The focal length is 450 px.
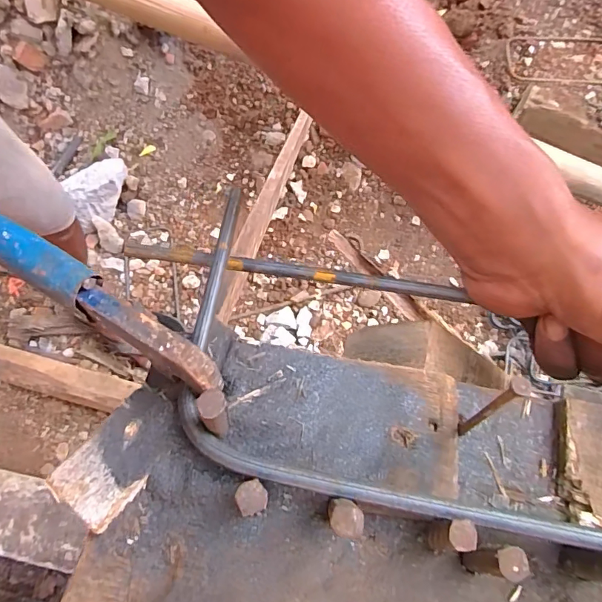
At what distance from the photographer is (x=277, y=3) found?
18.0 centimetres

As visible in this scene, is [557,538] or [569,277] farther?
[569,277]

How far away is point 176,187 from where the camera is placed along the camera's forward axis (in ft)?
3.502

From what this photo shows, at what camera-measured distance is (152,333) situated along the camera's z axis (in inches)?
6.98

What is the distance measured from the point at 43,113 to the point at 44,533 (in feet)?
2.994

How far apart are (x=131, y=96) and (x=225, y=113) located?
0.223 metres

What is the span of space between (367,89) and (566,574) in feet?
0.679

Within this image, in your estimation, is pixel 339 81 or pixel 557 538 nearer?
pixel 557 538

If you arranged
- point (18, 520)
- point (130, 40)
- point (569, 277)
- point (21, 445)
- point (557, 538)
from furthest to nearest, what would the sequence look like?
point (130, 40) → point (21, 445) → point (18, 520) → point (569, 277) → point (557, 538)

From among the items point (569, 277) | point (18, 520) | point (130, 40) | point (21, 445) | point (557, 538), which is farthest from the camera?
point (130, 40)

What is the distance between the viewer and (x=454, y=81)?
180 mm

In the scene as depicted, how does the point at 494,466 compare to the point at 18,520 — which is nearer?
the point at 494,466

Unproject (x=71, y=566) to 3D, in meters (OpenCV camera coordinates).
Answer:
(-0.389, 0.449, 0.764)

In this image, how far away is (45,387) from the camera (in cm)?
91.4

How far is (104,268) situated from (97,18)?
1.832ft

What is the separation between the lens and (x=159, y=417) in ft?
0.630

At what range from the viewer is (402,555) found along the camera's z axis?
174 mm

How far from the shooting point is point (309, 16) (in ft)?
0.581

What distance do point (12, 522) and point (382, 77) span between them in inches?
37.61

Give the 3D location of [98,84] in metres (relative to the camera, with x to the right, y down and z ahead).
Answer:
(-0.472, -0.506, 1.052)

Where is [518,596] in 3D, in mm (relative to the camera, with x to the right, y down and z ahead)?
(82, 111, 169)

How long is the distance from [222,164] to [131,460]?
3.219ft

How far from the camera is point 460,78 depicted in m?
0.180
